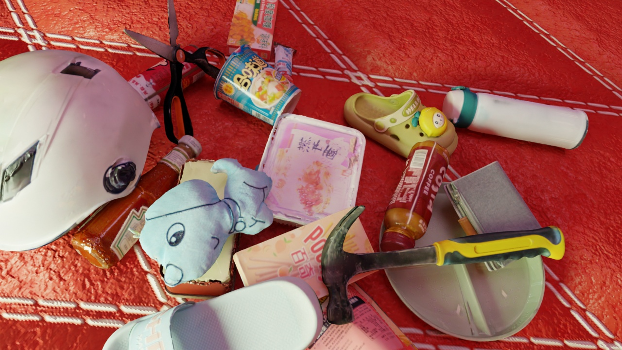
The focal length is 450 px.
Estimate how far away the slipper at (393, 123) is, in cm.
70.2
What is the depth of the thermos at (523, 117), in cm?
74.4
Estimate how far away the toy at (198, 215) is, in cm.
50.5
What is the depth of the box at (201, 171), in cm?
55.9
